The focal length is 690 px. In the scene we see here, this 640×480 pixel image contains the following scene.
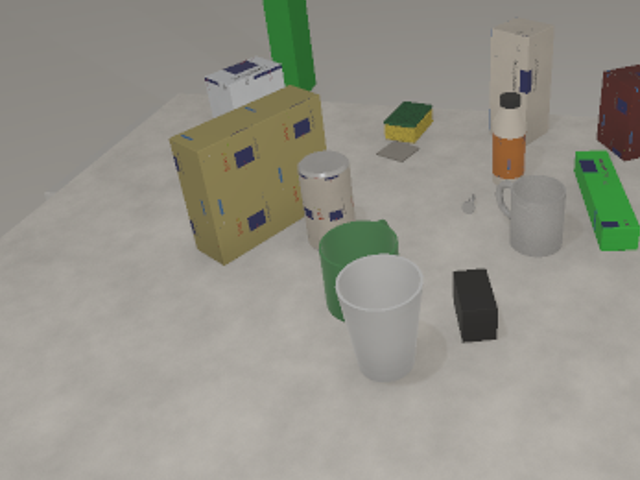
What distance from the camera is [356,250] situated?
2.796 ft

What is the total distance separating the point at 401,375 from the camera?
729 mm

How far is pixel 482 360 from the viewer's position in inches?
28.91

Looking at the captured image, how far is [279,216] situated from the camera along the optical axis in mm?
964

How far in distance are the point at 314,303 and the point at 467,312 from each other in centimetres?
19.9

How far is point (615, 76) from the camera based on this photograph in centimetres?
99.0

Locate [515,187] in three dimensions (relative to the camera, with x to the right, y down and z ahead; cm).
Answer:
(25.1, -6.6, 86.0)

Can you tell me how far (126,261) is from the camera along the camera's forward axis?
38.03 inches

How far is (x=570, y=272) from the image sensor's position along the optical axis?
828 mm

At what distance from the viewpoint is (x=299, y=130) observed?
0.929 meters

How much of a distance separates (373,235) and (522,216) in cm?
18.9

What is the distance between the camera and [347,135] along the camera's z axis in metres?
1.192

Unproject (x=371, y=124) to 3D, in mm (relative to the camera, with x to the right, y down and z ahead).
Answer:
(91, -206, 1217)

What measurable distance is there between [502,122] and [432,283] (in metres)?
0.269

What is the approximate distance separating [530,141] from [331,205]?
0.414 metres

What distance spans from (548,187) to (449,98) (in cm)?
206.5

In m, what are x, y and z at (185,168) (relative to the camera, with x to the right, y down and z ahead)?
(-0.165, -0.089, 0.875)
